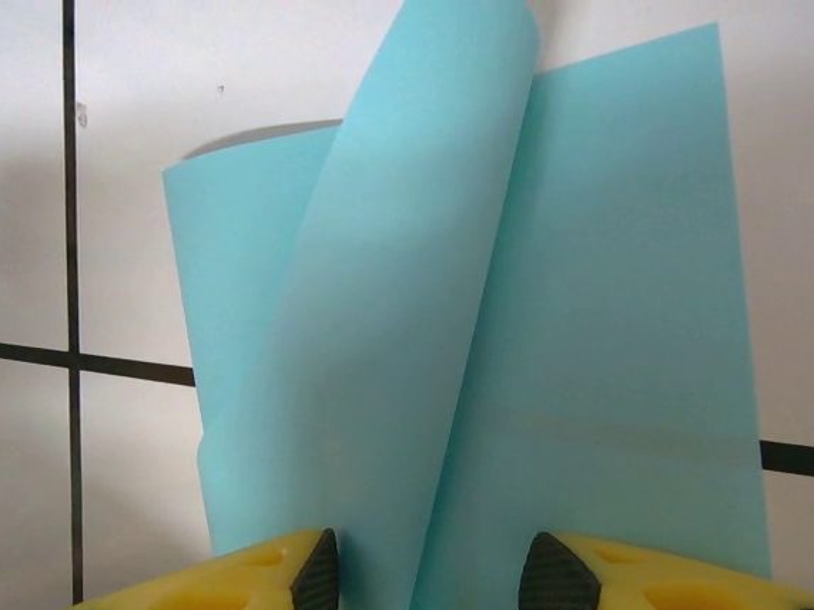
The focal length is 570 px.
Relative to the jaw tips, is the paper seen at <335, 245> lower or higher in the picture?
higher
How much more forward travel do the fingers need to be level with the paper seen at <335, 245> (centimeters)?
1.9 cm
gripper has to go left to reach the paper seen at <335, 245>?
yes
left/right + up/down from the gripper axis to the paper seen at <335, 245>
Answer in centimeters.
left 1.7 cm and up 4.7 cm
